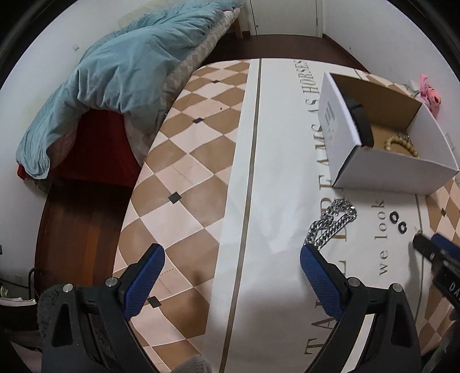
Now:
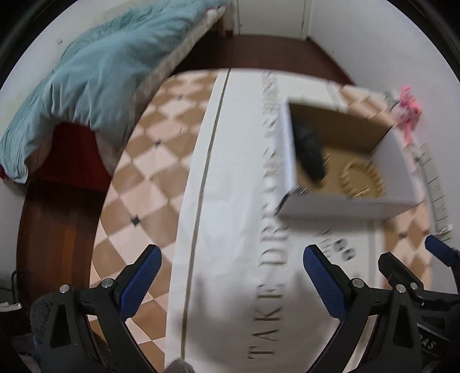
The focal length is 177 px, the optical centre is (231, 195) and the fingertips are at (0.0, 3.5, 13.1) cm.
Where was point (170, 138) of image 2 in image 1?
[210, 114]
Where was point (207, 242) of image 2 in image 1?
[261, 216]
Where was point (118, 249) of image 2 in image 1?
[151, 230]
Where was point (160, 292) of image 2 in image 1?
[203, 278]
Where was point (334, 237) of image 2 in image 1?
[387, 210]
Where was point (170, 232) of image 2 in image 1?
[217, 207]
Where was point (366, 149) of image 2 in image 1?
[402, 127]
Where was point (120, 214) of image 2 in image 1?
[155, 192]
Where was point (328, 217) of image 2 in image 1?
[381, 189]
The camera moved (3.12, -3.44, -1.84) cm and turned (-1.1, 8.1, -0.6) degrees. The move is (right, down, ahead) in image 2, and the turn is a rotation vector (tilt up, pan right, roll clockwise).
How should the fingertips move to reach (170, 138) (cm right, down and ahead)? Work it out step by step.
Same point in image 1: (210, 114)
Lens distortion: small
Corrected for the turn = (210, 114) rotated by (1.1, -8.1, 0.6) degrees = (185, 107)
Shift in y = 107 - 138 = -31 px
Pixels from centre = 107 - 195 = -88 px
Depth = (focal length * move down - pixels from centre * move ahead) / shift = (177 * (-3.44) - (-88) * (-1.84)) / (-31) = (-608.88 - 161.92) / (-31) = -770.8 / (-31) = 24.9 cm
Right of the camera: about -9.3 cm
Down from the camera: about -8.7 cm
Offset = (right, down, depth) - fingertips = (-9.3, -8.7, 24.9) - (0.0, 3.5, 13.1) = (-9.3, -12.2, 11.8) cm
Between the fingers? no
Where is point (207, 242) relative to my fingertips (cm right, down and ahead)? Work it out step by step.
Same point in image 1: (261, 216)
Lens distortion: small
Corrected for the turn = (261, 216) rotated by (1.1, -8.1, 0.6) degrees = (235, 212)
Shift in y = 212 - 242 = -30 px
Pixels from centre = 212 - 195 = 17 px
Depth = (focal length * move down - pixels from centre * move ahead) / shift = (177 * (-3.44) - 17 * (-1.84)) / (-30) = (-608.88 - (-31.28)) / (-30) = -577.6 / (-30) = 19.3 cm
Right of the camera: about -2.7 cm
Down from the camera: about 5.3 cm
Offset = (right, down, depth) - fingertips = (-2.7, 5.3, 19.3) - (0.0, 3.5, 13.1) = (-2.7, 1.8, 6.2) cm
Between the fingers? no
